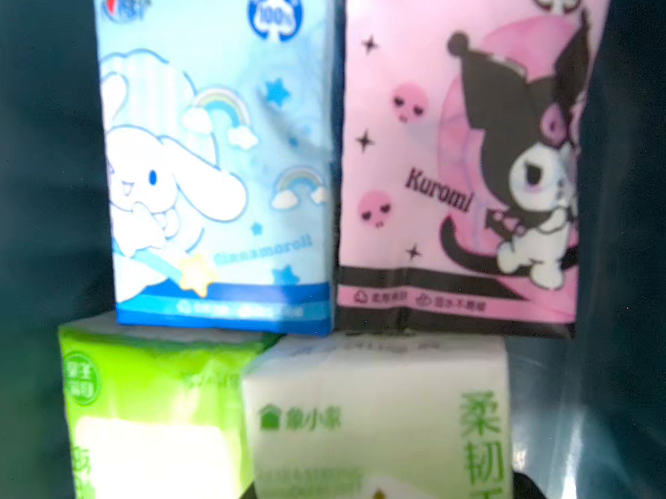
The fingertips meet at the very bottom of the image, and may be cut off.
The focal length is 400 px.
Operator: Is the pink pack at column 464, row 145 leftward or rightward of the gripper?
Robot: Going by the photo, right.
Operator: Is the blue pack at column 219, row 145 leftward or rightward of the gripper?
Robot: Going by the photo, left.
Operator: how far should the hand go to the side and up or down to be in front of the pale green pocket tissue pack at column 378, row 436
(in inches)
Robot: Adjust 0.1 inches to the left and 1.2 inches up.
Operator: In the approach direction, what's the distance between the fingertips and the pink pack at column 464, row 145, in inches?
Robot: The pink pack at column 464, row 145 is 0.7 inches ahead.
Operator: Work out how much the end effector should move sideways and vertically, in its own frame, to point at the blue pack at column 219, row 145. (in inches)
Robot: The alignment correction needed for the blue pack at column 219, row 145 in the gripper frame is 1.4 inches to the left and 2.8 inches up.
